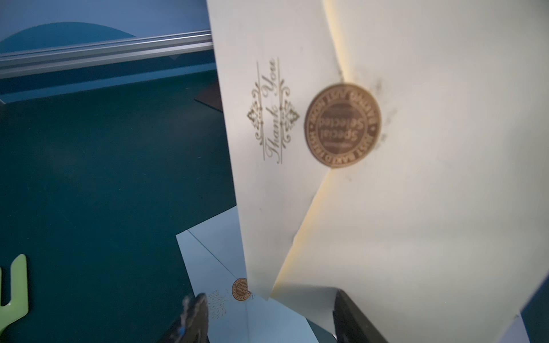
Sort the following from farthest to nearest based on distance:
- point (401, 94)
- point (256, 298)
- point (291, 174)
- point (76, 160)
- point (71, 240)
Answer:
1. point (76, 160)
2. point (71, 240)
3. point (256, 298)
4. point (291, 174)
5. point (401, 94)

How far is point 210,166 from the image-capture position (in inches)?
13.56

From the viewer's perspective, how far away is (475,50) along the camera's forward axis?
4.6cm

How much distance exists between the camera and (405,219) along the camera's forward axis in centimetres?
6.6

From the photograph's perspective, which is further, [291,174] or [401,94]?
[291,174]

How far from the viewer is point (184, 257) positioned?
0.266 meters

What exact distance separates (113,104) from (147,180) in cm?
23.4

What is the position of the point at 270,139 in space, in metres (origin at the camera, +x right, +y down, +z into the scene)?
(0.000, -0.016, 0.071)

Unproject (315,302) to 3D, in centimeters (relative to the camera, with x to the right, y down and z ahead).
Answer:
(2.2, 5.4, 9.7)

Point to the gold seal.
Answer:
[342, 126]

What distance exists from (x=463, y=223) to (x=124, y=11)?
584mm

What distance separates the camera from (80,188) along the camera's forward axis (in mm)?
319

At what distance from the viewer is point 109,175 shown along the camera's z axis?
0.332 m

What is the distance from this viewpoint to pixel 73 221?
290 mm

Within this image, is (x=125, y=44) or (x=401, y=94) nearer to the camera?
(x=401, y=94)

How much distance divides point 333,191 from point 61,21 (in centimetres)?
59.4

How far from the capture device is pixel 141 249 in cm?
27.1

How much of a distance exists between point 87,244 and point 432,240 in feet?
1.262
